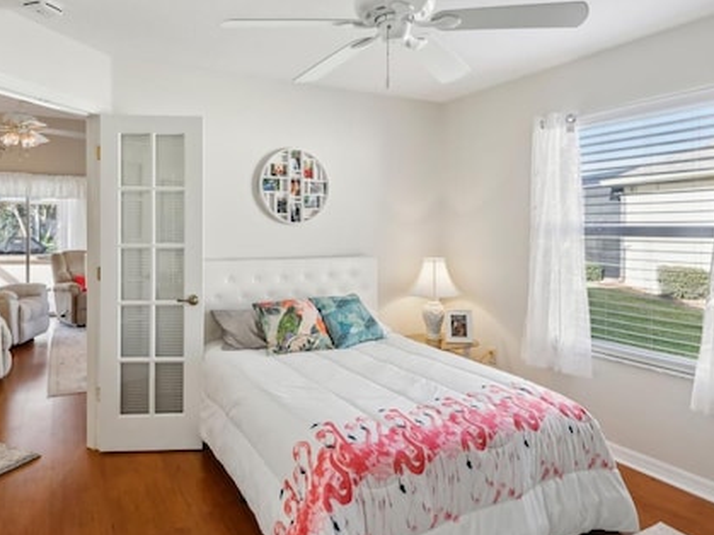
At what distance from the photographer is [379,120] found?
167 inches

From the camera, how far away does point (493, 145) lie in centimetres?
408

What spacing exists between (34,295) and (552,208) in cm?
587

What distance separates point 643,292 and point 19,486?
3.80 meters

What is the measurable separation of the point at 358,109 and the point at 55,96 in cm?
228

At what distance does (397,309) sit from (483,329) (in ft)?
2.36

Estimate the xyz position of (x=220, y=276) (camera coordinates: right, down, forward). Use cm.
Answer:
(-99, 6, 355)

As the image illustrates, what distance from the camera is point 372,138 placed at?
4.24 metres

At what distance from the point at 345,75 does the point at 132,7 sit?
1.64m

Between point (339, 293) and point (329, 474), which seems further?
point (339, 293)

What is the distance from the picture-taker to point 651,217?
3.17 m

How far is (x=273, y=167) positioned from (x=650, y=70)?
8.24 feet

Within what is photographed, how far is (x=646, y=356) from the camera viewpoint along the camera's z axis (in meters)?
3.22

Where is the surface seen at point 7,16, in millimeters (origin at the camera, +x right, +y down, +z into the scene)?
(-1868, -1344, 2467)

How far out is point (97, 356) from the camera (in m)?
3.16

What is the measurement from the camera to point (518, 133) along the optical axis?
152 inches

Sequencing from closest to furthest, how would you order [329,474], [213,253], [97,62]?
[329,474]
[97,62]
[213,253]

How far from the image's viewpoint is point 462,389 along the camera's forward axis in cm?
245

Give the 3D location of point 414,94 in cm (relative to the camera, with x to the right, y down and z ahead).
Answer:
(49, -149, 426)

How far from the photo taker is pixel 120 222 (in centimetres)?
308

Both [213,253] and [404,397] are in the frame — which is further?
[213,253]

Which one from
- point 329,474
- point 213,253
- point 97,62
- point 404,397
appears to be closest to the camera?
point 329,474

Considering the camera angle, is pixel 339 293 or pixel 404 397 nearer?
pixel 404 397
